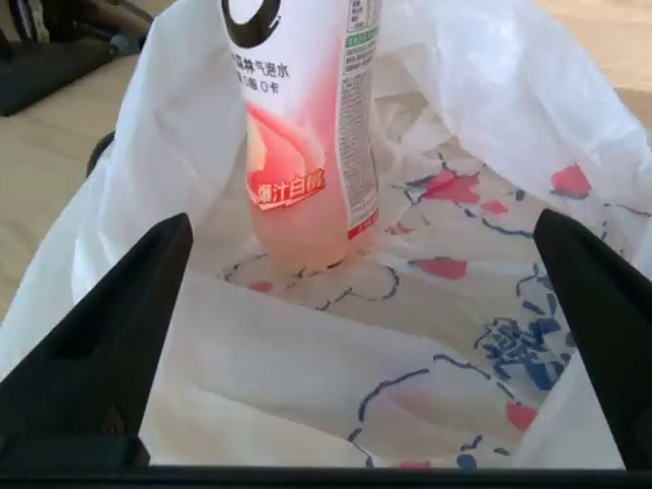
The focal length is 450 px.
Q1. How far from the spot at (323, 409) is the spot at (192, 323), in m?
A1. about 0.067m

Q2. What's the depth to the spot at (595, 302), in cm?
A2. about 9.4cm

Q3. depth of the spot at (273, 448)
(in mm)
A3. about 153mm

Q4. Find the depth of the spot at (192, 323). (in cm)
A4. about 19.2cm

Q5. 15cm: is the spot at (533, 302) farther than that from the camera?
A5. yes

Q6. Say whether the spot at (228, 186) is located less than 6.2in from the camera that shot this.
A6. no

